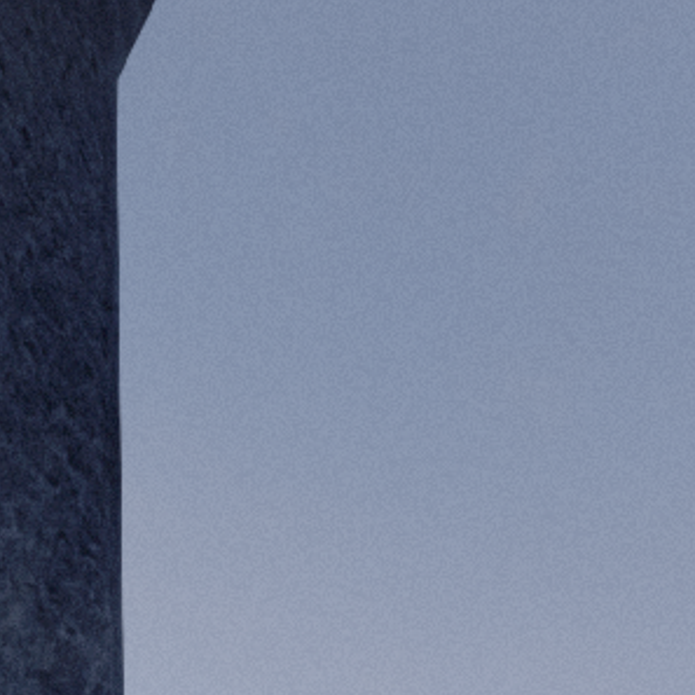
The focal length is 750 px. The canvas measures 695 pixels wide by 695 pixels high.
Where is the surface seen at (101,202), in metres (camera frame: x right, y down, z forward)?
(-1.54, -0.91, 4.39)

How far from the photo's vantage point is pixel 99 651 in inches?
175

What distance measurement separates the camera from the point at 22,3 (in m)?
3.56

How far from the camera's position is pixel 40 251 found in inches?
150

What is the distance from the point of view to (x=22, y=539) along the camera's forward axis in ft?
12.1

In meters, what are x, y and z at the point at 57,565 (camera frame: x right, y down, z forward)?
(-1.64, 1.22, 4.01)

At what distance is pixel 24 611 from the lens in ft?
12.2

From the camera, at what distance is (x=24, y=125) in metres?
3.64

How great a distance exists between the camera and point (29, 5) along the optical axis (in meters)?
3.62

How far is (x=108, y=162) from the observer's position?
4464mm

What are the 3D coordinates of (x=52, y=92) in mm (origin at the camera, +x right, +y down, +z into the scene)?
(-1657, -1432, 3872)

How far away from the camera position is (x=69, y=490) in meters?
4.10
